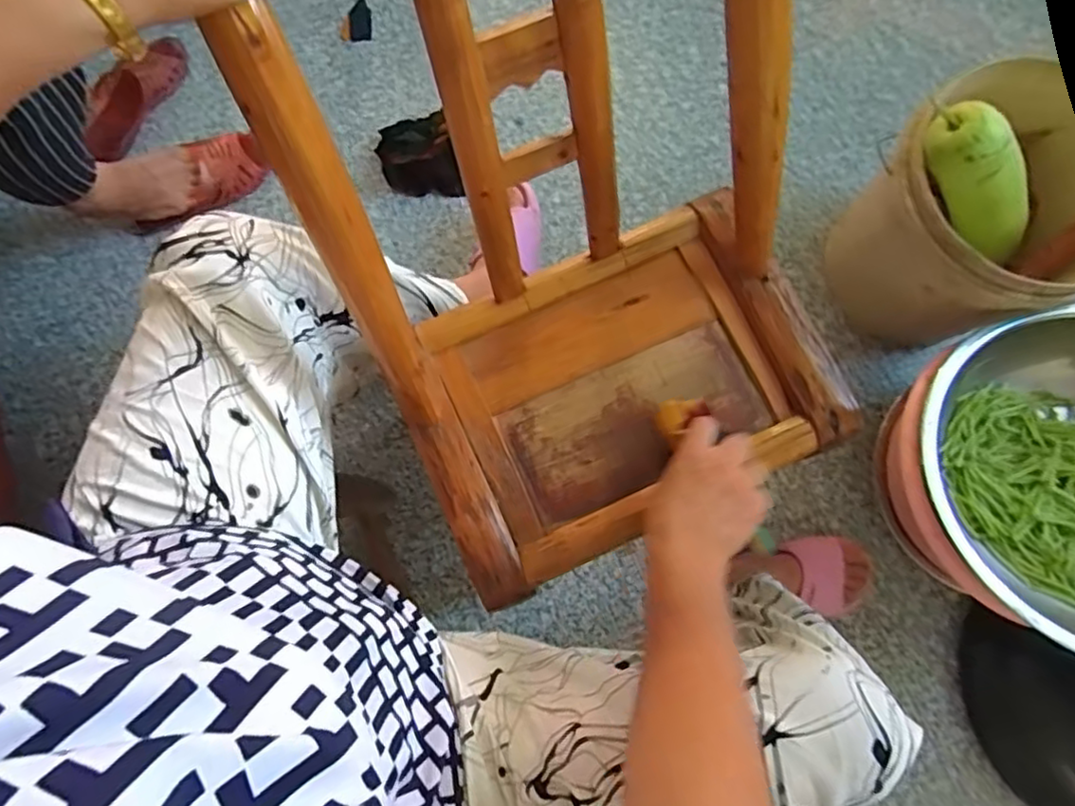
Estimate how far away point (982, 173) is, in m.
0.653
